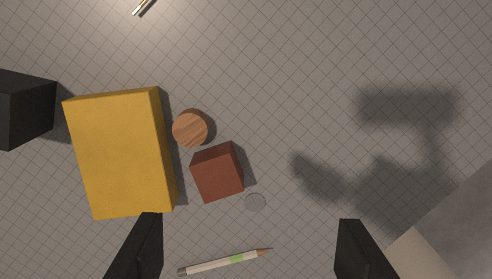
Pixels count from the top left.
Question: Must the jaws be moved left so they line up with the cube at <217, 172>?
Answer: yes

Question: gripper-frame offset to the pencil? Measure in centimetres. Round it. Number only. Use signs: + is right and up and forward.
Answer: -3, -16, +22

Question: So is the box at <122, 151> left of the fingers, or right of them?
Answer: left

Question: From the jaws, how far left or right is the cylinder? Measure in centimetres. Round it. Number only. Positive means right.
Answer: -5

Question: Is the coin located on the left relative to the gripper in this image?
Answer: no

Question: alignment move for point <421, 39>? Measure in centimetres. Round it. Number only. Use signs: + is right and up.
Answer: +16, +7

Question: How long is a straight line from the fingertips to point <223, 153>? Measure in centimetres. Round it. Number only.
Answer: 19

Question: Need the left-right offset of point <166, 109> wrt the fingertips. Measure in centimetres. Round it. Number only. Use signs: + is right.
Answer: -8

